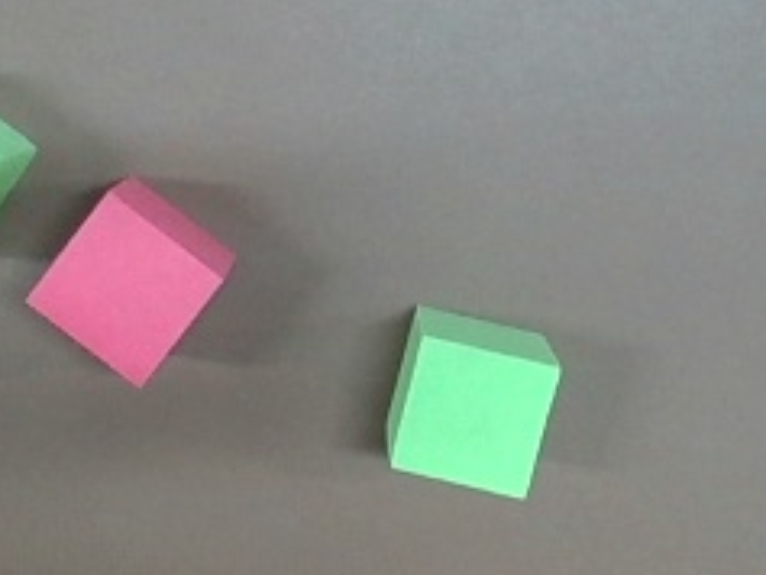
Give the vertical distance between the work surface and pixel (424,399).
It's 0.055 metres up.
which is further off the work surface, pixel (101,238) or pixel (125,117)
It's pixel (101,238).
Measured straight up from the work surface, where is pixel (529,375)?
Its height is 0.057 metres.
